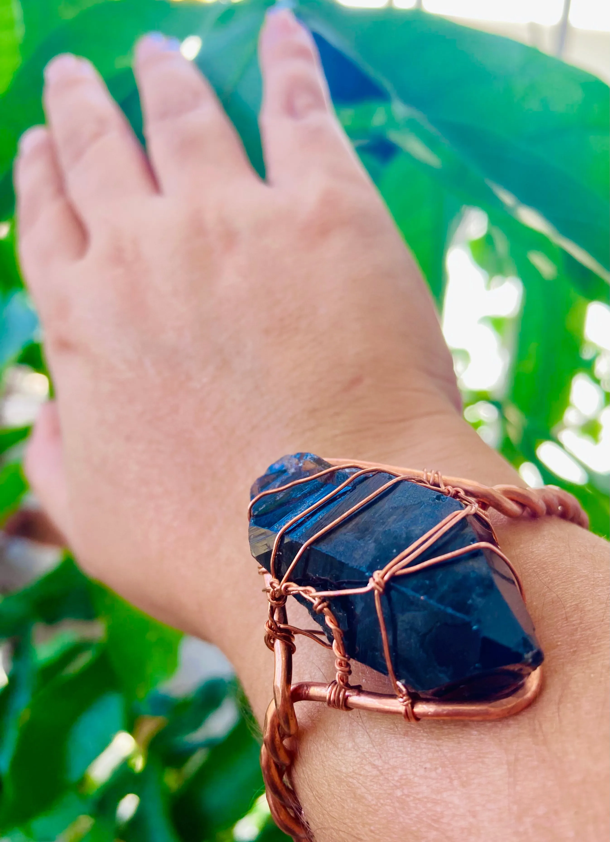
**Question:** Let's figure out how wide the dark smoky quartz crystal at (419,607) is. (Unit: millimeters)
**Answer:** about 26 mm

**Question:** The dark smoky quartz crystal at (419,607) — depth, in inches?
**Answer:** about 5 in

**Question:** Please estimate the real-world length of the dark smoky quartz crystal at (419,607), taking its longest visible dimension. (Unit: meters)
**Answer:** about 0.05 m

